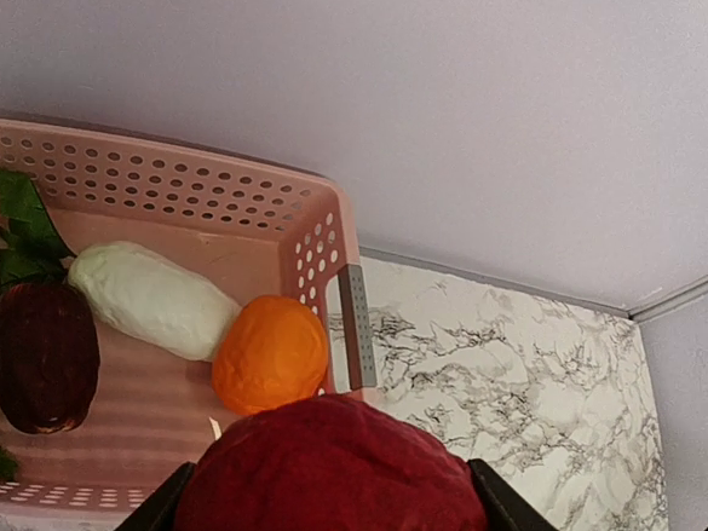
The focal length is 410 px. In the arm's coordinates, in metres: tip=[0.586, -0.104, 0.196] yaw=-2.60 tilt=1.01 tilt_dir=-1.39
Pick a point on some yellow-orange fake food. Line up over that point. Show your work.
Yellow-orange fake food: at (270, 362)
Where the gripper would land: (332, 485)
Error right in the picture ≈ 0.023 m (measured parallel to the ground, though from here the point appears left of the landing spot)
Error up in the picture ≈ 0.062 m
Picture right, in the arm's axes = (cos(yaw), sin(yaw)) = (cos(-2.60), sin(-2.60)) = (-0.857, -0.516)
Picture up, in the arm's axes = (-sin(yaw), cos(yaw)) = (0.516, -0.857)
Move = error right · picture right + error up · picture up = 0.023 · (-0.857, -0.516) + 0.062 · (0.516, -0.857) = (0.012, -0.065) m
Target = tip + move = (0.586, -0.104) + (0.012, -0.065) = (0.598, -0.169) m
Distance to move = √(0.012² + (-0.065)²) = 0.066 m
Lined up before the move (within 0.02 m)? 0.066 ≥ 0.02, so no
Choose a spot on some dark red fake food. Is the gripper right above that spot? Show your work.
Dark red fake food: at (322, 475)
Where the gripper would land: (332, 485)
Error right in the picture ≈ -0.018 m
Error up in the picture ≈ 0.003 m
Picture right, in the arm's axes = (cos(yaw), sin(yaw)) = (cos(-2.60), sin(-2.60)) = (-0.857, -0.516)
Picture up, in the arm's axes = (-sin(yaw), cos(yaw)) = (0.516, -0.857)
Move = error right · picture right + error up · picture up = -0.018 · (-0.857, -0.516) + 0.003 · (0.516, -0.857) = (0.017, 0.007) m
Target = tip + move = (0.586, -0.104) + (0.017, 0.007) = (0.603, -0.097) m
Distance to move = √(0.017² + 0.007²) = 0.018 m
Lined up (within 0.02 m)? 0.018 < 0.02, so yes
